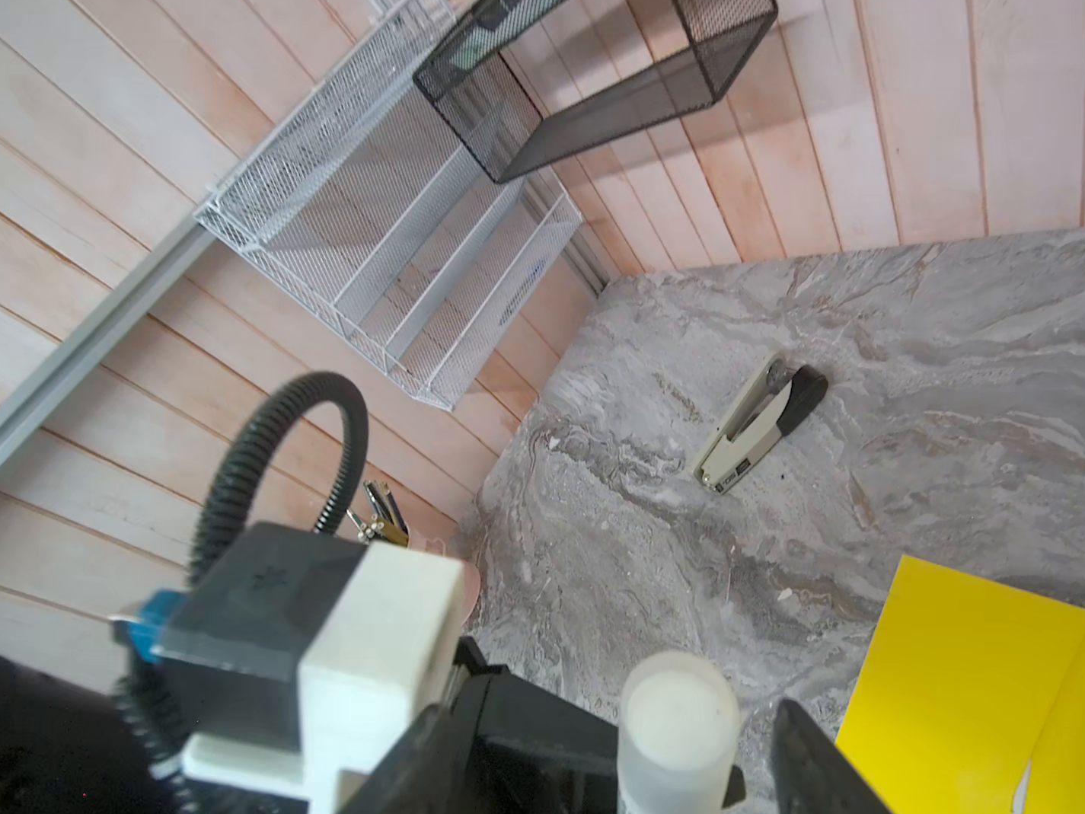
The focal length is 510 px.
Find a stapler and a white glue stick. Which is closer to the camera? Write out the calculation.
Stapler: at (759, 426), depth ≈ 48.8 cm
White glue stick: at (671, 758), depth ≈ 10.2 cm
Compare the depths: 10.2 < 48.8
Closer to the camera: white glue stick
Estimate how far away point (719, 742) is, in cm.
10.5
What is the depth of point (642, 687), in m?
0.114
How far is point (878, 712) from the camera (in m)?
0.335
